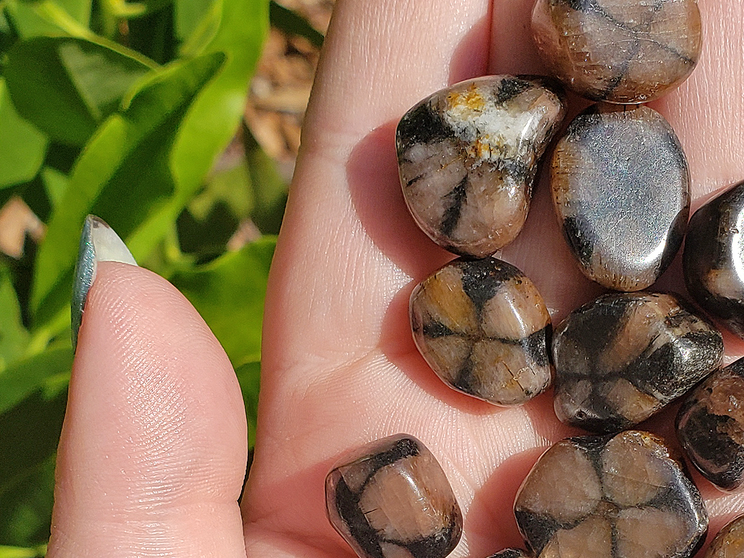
<question>Tell me if the surface at (729, 24) is nearer to the camera than 0.1 m.
A) No
B) Yes</question>
<answer>A</answer>
<question>Tell me if the tumbled gemstone at (610, 514) is nearer to the camera than 0.1 m.
A) Yes
B) No</question>
<answer>B</answer>
<question>Tell me if the surface at (638, 127) is nearer to the camera than 0.1 m.
A) Yes
B) No</question>
<answer>B</answer>
<question>Tell me if the surface at (483, 277) is nearer to the camera than 0.11 m.
A) No
B) Yes</question>
<answer>A</answer>
<question>Tell me if the surface at (670, 55) is nearer to the camera than 0.5 m.
A) No
B) Yes</question>
<answer>B</answer>
<question>Based on this photo, what's the distance between the surface at (670, 55) and the tumbled gemstone at (610, 514)?
A) 0.047 m
B) 0.024 m</question>
<answer>A</answer>
